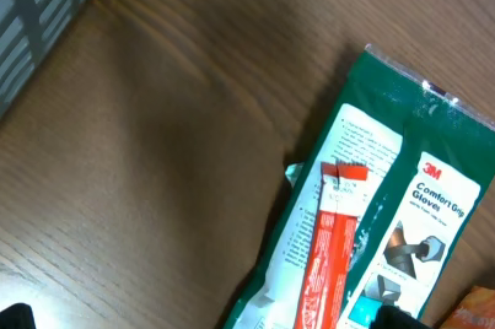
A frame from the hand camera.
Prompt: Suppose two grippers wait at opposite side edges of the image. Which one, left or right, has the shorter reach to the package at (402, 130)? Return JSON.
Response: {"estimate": "right"}

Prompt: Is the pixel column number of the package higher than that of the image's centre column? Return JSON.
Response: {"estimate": "yes"}

